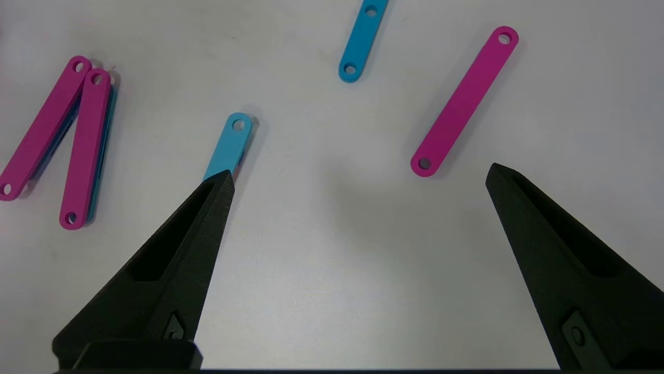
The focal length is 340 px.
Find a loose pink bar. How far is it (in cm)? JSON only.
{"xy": [461, 104], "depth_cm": 24.4}
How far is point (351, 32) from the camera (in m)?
0.262
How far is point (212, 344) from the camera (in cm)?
24.8
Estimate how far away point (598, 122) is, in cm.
24.7
